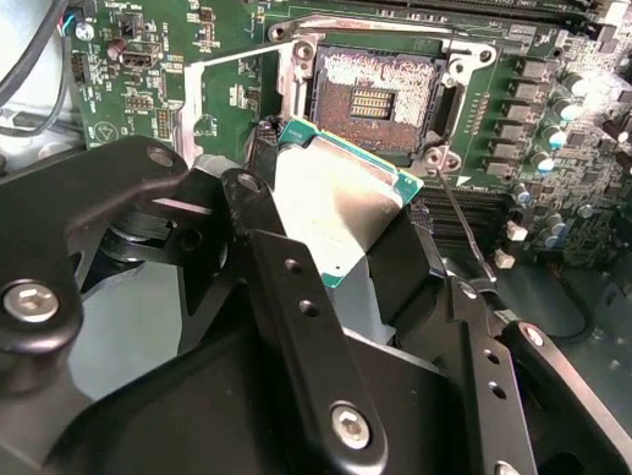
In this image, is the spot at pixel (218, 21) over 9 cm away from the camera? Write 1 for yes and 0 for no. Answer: 1
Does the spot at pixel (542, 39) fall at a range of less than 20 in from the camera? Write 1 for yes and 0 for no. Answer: 1
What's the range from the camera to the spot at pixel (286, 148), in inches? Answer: 5.3 in
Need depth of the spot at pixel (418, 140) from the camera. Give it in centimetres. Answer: 24.1 cm
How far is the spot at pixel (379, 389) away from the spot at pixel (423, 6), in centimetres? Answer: 17.7 cm
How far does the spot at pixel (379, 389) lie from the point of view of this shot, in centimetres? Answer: 8.1 cm
